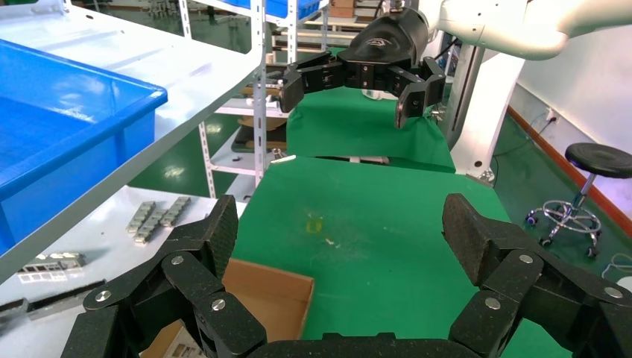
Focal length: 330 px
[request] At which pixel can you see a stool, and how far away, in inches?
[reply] x=599, y=160, 67 in
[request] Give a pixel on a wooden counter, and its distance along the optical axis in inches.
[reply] Not in this picture
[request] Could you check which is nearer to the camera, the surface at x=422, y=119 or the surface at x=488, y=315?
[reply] The surface at x=488, y=315
